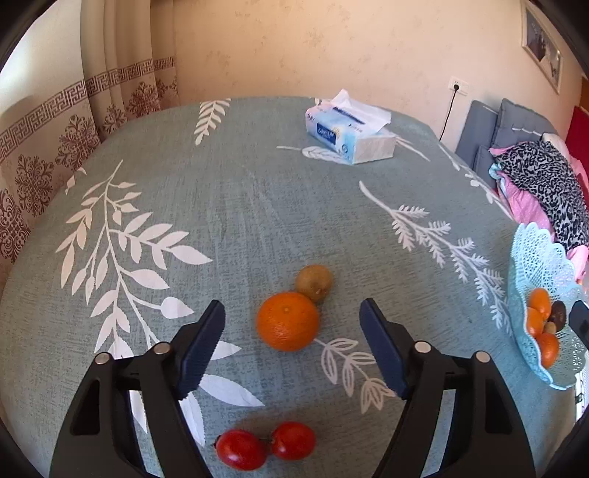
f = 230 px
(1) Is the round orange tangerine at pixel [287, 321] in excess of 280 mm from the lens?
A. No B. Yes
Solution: A
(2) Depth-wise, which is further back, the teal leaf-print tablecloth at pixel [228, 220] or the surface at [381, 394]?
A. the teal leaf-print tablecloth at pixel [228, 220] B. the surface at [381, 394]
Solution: A
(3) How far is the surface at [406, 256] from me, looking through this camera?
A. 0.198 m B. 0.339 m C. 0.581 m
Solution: A
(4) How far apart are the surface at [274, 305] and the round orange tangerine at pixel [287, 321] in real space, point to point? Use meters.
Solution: 0.013 m
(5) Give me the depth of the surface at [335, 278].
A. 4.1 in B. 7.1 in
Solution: B
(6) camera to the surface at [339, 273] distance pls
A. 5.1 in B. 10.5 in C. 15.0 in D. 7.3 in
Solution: D
